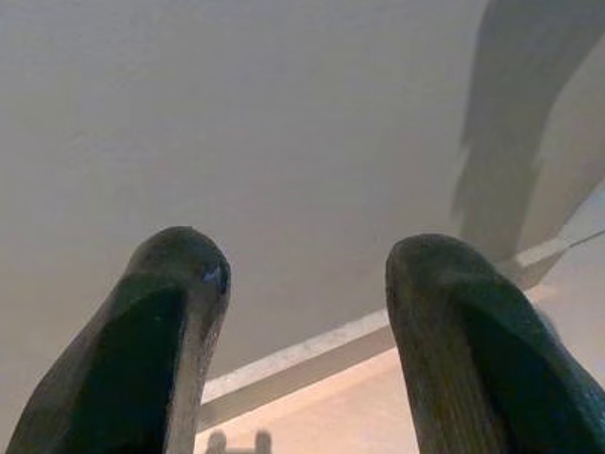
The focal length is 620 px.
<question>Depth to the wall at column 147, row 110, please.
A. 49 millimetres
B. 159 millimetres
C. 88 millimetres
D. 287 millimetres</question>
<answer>D</answer>
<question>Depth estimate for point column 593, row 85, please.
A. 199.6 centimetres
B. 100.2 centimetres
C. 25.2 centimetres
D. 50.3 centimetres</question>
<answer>D</answer>
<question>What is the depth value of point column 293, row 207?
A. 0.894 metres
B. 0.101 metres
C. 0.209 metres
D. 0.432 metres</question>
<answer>D</answer>
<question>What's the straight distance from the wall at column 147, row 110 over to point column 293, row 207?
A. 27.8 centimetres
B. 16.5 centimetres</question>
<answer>B</answer>
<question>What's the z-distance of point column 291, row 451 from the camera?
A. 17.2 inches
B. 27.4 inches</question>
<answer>B</answer>
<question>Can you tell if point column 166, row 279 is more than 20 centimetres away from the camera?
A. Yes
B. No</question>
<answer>B</answer>
